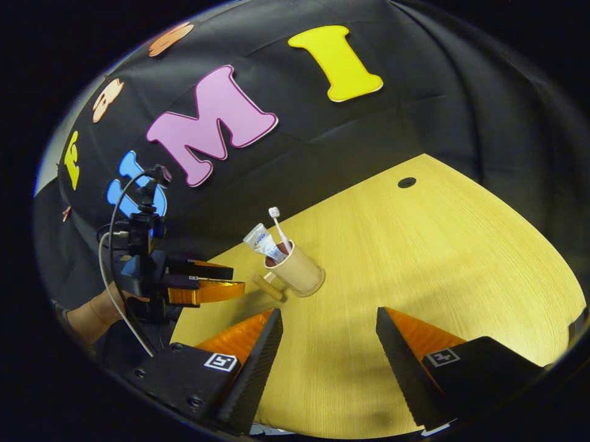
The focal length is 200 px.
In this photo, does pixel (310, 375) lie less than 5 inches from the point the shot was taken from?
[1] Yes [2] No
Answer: [2]
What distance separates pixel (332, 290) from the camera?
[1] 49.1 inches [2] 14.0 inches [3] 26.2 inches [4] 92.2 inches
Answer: [2]
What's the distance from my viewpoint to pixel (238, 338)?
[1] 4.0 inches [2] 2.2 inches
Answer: [1]
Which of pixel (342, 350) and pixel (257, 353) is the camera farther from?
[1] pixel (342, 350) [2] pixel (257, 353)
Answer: [1]
